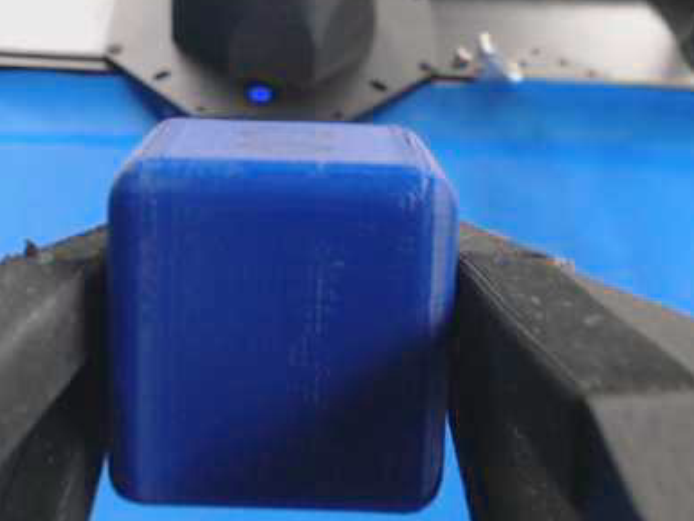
Prompt: What's the depth of the point at x=651, y=244 in this frame, in centimeters? No need to be exact.
Response: 62

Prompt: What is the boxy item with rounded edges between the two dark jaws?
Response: It is a blue block that looks like a cube.

Prompt: Compute the depth of the point at x=282, y=464 in camera coordinates. In centimeters, please. No need to be exact.
Response: 13

Prompt: Which is nearer to the camera, would you say: the point at x=644, y=386 or the point at x=274, y=350?
Response: point at x=644, y=386

Prompt: For this image, determine the depth of the blue block at x=282, y=318. In centimeters, please. No need to be exact.
Response: 13

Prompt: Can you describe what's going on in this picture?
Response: A dark gripper is holding a blue block close to the camera, above a bright blue surface. Behind it, a dark piece of equipment with a small glowing blue light sits on a flat, angular plate.

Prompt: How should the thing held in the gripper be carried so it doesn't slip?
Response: Keep a firm, even grip on both sides.

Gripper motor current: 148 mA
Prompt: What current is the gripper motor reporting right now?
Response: The gripper motor current is 148 mA.

